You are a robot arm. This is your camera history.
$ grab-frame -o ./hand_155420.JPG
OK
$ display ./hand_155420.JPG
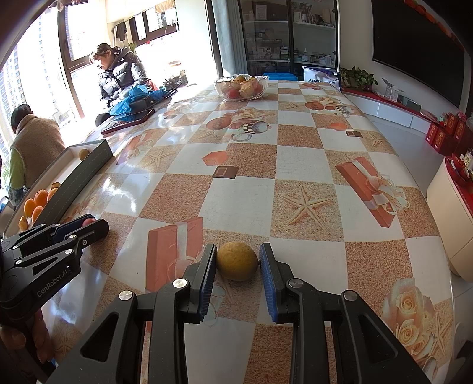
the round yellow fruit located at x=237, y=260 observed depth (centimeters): 10.4
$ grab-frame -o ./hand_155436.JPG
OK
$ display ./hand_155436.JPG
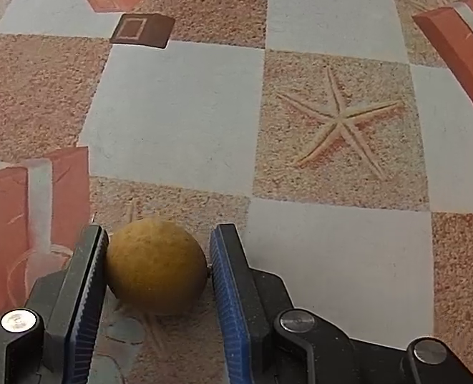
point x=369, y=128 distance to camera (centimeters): 15.5
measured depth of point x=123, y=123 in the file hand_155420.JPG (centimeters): 37.0
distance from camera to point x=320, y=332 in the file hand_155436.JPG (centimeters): 7.8
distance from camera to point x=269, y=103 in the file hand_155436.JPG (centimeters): 16.0
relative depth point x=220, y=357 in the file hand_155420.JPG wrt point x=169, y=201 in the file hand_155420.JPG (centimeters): -9.2
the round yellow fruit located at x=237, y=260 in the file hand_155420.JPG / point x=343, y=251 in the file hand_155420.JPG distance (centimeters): 8.2
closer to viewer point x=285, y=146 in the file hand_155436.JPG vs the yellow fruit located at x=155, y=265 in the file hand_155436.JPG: yellow fruit located at x=155, y=265 in the file hand_155436.JPG
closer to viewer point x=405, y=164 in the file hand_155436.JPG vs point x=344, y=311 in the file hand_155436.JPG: point x=344, y=311 in the file hand_155436.JPG
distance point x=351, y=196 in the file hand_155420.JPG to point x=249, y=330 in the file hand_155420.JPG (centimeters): 14.8
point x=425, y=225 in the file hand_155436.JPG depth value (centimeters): 13.9
